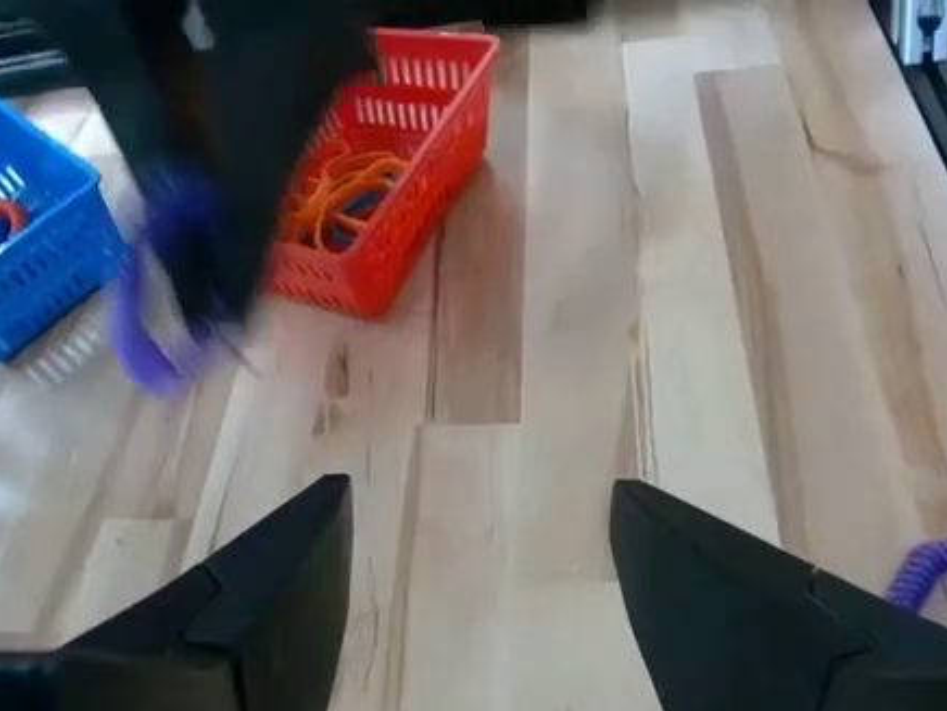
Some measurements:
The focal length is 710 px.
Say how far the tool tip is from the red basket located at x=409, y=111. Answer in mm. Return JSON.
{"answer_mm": 333}
